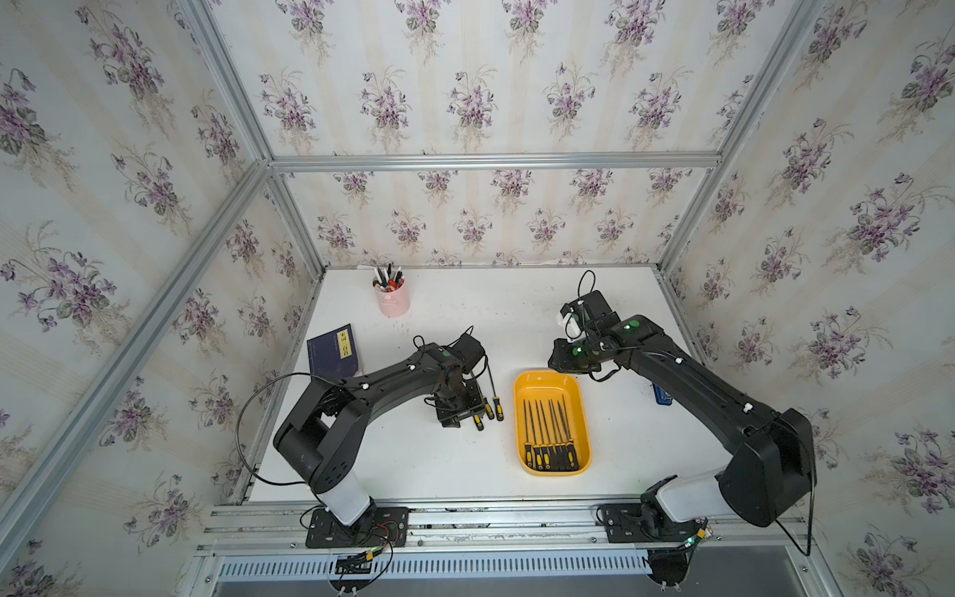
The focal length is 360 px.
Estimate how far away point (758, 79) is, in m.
0.83
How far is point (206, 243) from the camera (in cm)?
73.0
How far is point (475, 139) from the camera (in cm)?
95.0
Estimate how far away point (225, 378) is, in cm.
82.4
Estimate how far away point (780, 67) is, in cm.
78.5
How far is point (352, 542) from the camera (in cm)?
65.9
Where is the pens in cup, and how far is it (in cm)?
(386, 280), 106.1 cm
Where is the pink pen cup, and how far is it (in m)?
(395, 303), 1.038 m
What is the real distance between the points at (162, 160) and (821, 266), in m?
1.28
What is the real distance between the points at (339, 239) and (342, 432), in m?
0.87
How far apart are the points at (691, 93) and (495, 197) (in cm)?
53.9
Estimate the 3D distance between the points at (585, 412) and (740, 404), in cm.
45.2
